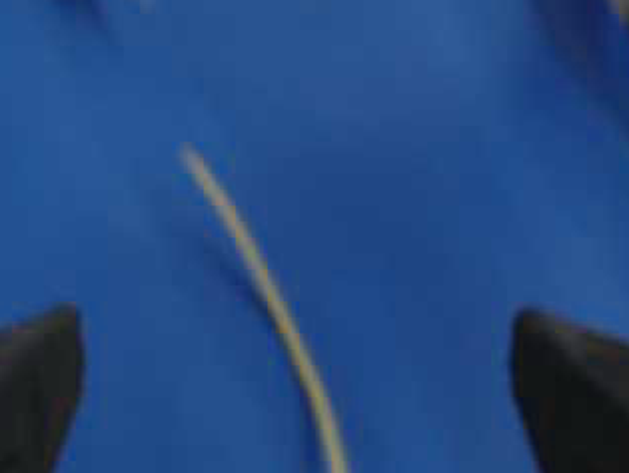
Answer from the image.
What's the depth of the surface at x=350, y=94 in this frame?
1. 97 millimeters 2. 351 millimeters 3. 185 millimeters
Answer: 2
In this picture, how far from the camera is the surface at x=400, y=224?
1. 332 millimeters 2. 158 millimeters
Answer: 1
Estimate the distance between the camera and the surface at x=174, y=184.
1. 511 millimeters 2. 805 millimeters 3. 1266 millimeters 4. 325 millimeters
Answer: 4
camera to the surface at x=22, y=104 distance pls
1. 331 millimeters 2. 2020 millimeters 3. 1105 millimeters 4. 605 millimeters
Answer: 1
Give the depth of the surface at x=334, y=116 relative to the camera.
1. 722 millimeters 2. 3164 millimeters 3. 1512 millimeters 4. 345 millimeters
Answer: 4
For the log: distance between the surface at x=334, y=116 and the surface at x=382, y=164?
Answer: 19 millimeters
